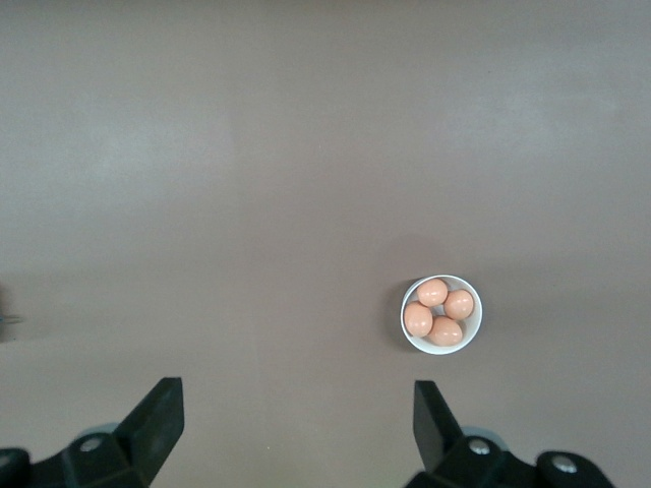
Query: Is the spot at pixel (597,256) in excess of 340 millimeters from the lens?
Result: Yes.
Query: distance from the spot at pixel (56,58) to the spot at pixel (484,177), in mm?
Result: About 633 millimeters.
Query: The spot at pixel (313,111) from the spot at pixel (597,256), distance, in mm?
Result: Roughly 486 millimeters in a straight line.
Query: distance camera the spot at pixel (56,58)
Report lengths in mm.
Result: Depth: 544 millimeters.
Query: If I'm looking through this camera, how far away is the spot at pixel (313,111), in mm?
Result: Close to 563 millimeters.
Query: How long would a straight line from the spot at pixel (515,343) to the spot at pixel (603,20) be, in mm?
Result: About 489 millimeters apart.
